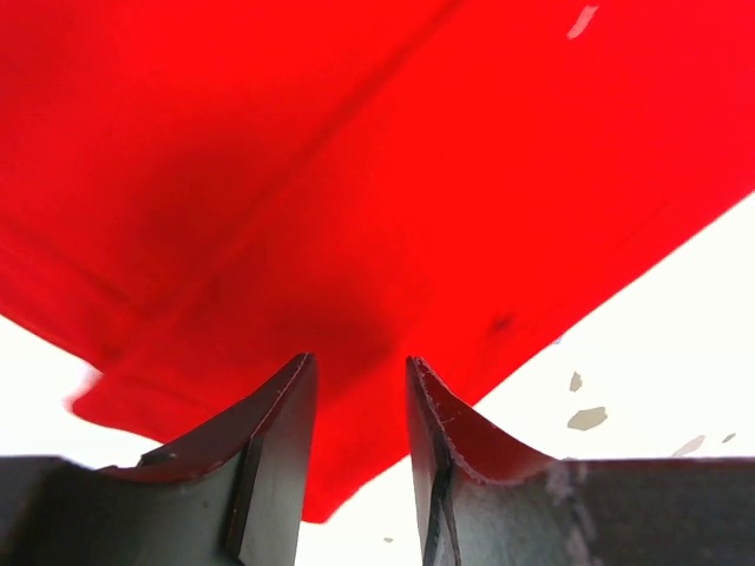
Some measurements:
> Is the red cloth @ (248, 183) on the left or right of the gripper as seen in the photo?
Left.
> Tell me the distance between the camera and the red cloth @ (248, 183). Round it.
13 cm.
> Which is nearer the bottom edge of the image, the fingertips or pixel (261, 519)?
Pixel (261, 519).
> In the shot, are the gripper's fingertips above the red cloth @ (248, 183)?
No.
